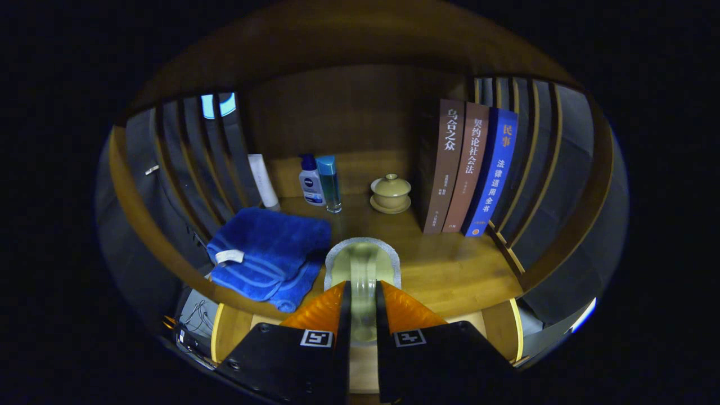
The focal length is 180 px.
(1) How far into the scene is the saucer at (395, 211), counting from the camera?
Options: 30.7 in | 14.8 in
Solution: 14.8 in
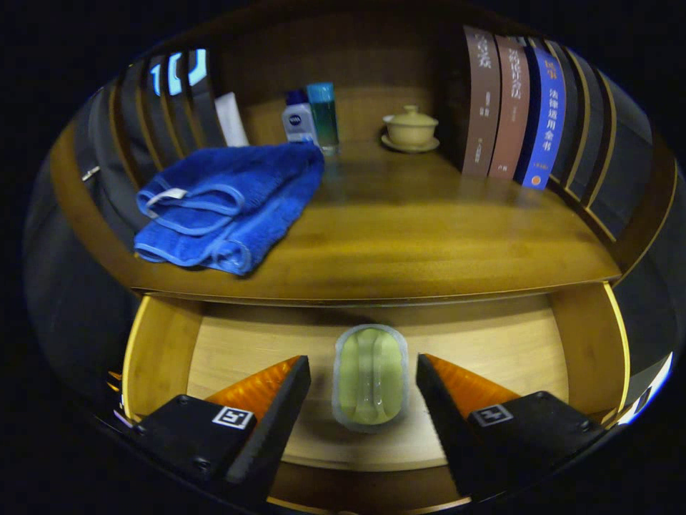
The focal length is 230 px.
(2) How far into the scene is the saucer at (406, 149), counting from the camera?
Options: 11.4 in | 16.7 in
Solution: 11.4 in
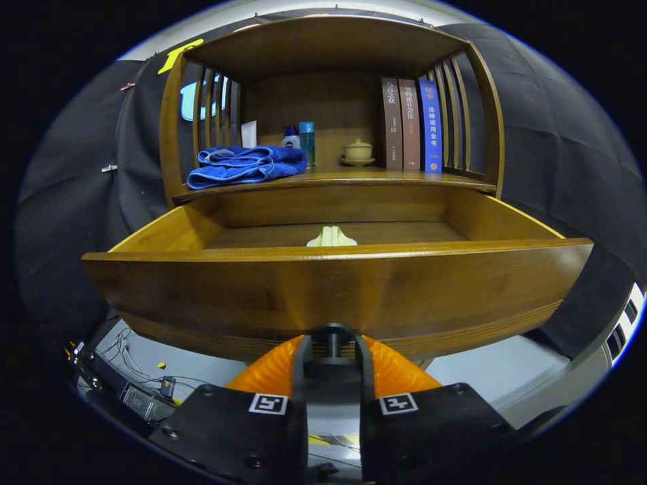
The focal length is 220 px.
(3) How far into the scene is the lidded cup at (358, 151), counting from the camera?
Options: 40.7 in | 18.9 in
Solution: 18.9 in
